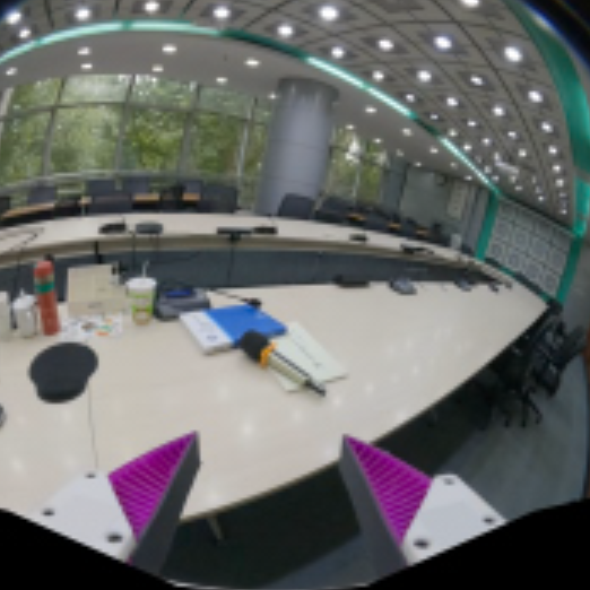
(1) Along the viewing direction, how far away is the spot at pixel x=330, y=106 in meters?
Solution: 4.09 m
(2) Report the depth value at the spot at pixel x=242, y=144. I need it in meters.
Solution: 5.69 m
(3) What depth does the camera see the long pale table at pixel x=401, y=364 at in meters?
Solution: 0.96 m
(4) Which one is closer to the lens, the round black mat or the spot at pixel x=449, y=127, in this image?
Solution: the round black mat
